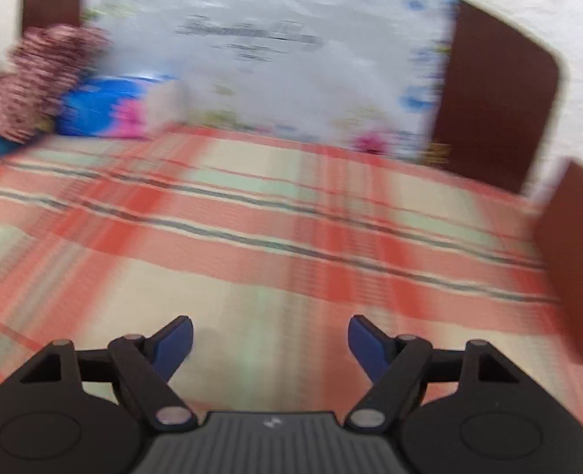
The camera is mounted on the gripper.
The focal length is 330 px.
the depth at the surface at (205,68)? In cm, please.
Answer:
Around 35.9 cm.
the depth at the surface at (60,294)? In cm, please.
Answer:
Around 15.2 cm.
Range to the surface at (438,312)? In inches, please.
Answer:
Close to 7.9 in.
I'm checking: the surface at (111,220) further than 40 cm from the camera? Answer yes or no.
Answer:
No
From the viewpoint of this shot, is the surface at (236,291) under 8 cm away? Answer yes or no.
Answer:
No
